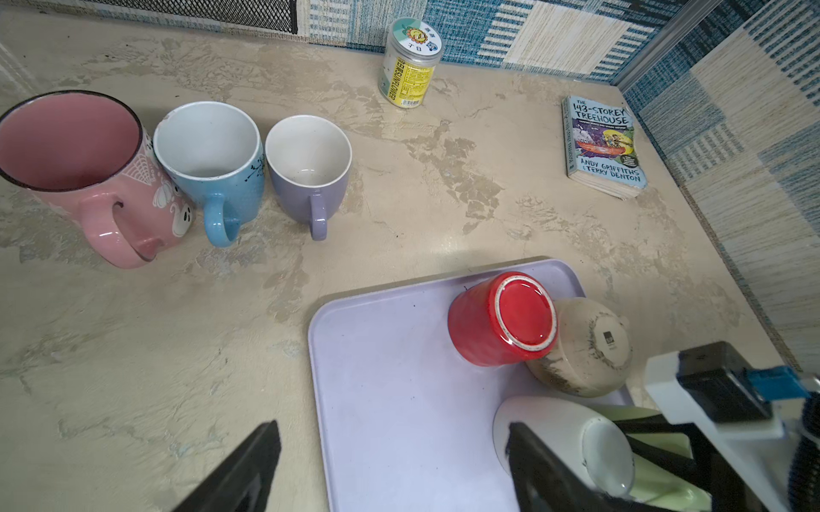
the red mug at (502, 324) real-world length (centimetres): 11
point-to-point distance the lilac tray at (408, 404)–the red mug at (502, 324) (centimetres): 13
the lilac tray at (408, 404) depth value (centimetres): 30
